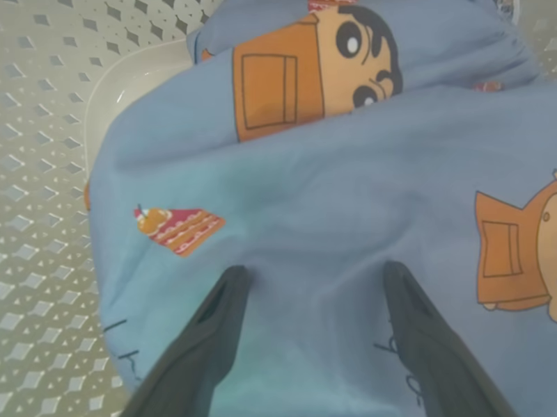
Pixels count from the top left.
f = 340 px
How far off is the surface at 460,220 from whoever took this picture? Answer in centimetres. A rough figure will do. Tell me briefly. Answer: About 10 centimeters.
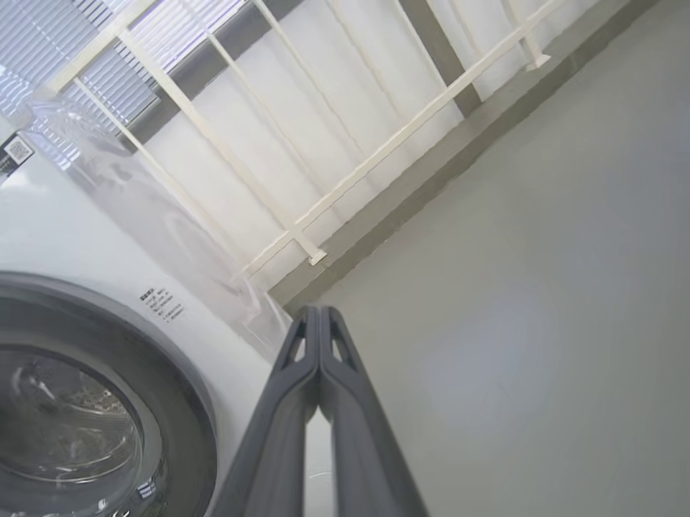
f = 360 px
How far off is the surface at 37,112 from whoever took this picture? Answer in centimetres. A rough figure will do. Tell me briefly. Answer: About 37 centimeters.
